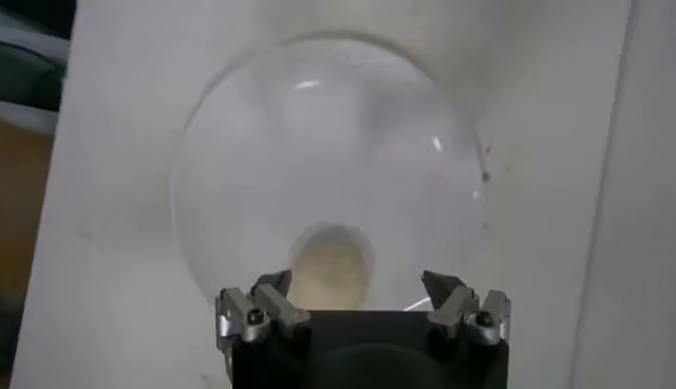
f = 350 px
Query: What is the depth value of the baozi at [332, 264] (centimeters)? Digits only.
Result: 36.4
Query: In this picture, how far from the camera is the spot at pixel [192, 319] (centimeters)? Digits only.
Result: 34.8
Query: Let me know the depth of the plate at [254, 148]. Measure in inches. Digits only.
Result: 13.7
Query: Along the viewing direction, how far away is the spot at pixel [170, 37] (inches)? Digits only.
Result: 13.4
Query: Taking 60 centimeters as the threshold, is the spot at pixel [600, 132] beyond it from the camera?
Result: No
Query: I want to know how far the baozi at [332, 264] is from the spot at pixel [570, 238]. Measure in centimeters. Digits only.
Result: 28.0
